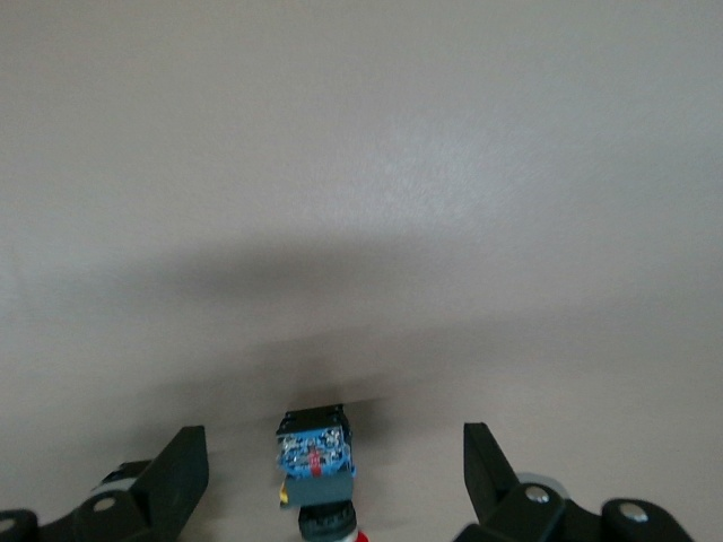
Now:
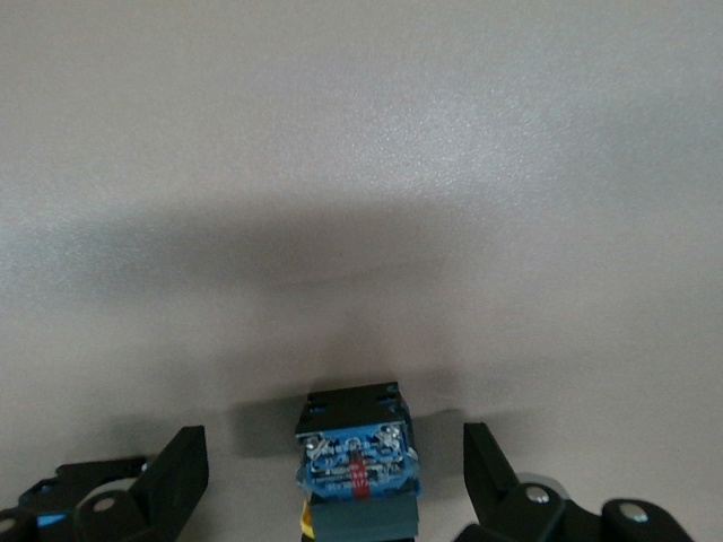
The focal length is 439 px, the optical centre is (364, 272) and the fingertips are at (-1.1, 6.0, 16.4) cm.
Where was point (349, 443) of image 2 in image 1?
[308, 440]
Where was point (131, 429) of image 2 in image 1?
[168, 434]
